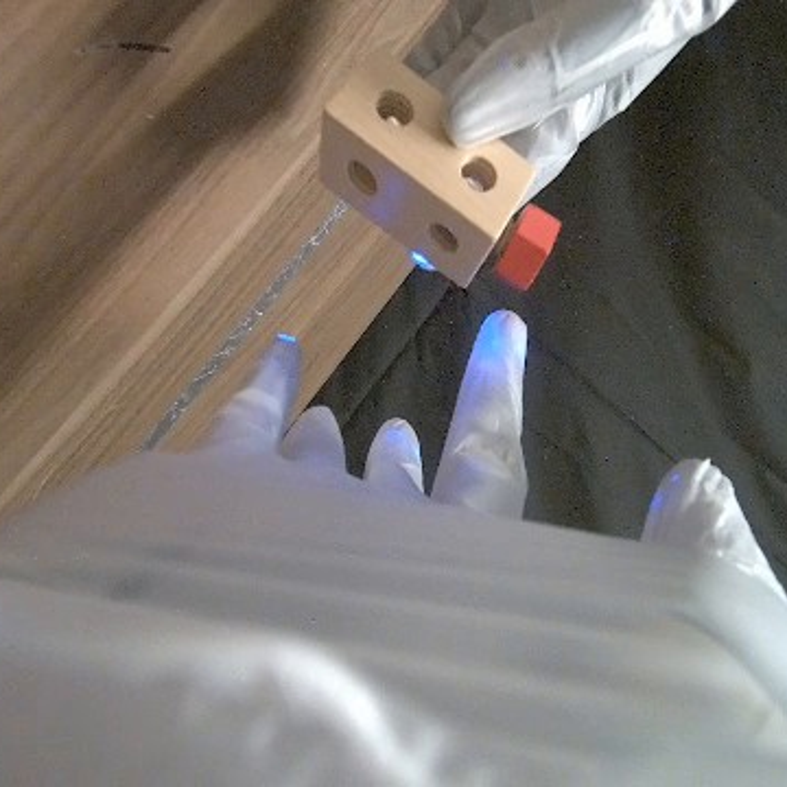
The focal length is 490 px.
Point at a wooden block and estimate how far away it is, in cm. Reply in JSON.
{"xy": [438, 193], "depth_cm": 13.1}
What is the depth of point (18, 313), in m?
0.20
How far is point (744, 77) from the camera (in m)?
0.74
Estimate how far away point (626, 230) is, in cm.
69.3
